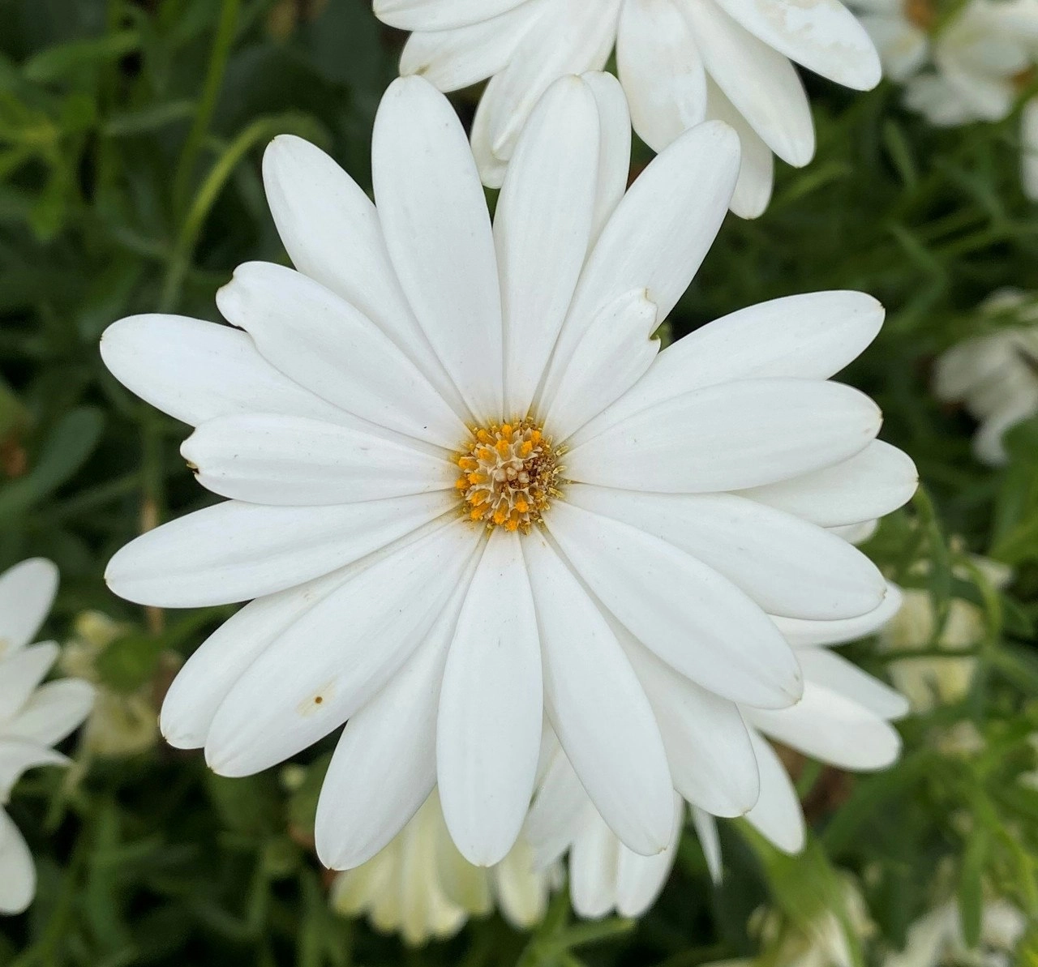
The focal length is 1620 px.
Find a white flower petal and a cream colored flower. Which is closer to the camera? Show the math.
White flower petal: pixel (258, 549), depth ≈ 13.2 cm
Cream colored flower: pixel (440, 884), depth ≈ 18.4 cm
Depths: 13.2 < 18.4
Closer to the camera: white flower petal
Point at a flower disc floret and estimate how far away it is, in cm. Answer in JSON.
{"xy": [508, 475], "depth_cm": 14.8}
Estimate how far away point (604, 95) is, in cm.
13.3
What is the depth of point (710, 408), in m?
0.13
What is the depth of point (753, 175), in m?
0.14
